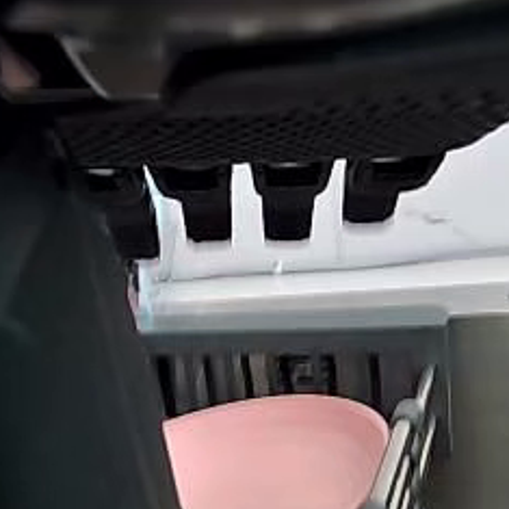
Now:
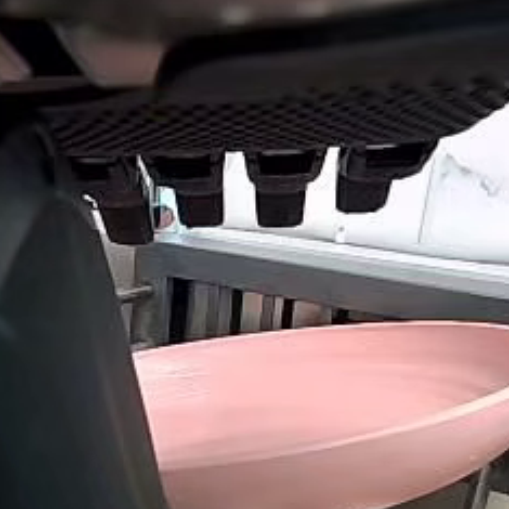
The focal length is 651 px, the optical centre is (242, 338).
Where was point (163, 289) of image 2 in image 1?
[150, 365]
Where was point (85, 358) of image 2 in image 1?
on the gripper
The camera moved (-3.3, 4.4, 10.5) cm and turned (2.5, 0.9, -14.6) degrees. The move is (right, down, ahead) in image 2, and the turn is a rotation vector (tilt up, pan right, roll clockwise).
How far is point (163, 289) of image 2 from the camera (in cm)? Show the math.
Same point in image 1: (150, 365)
Lens distortion: small
Without the rotation = (150, 365) rotated by (-2.5, -0.9, 14.6) degrees = (132, 368)
Shift in y = 368 − 289 = 79 px
Pixels from centre = 368 − 338 = 30 px
Depth = (focal length × move down − pixels from centre × move ahead) / shift = (651 × 4.4 − 30 × 10.5) / 79 = (2864.4 − 315) / 79 = 2549.4 / 79 = 32.3 cm
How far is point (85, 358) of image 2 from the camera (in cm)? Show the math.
Same point in image 1: it moves with the camera, so can't triangulate
Estimated depth ≈ 5.9 cm
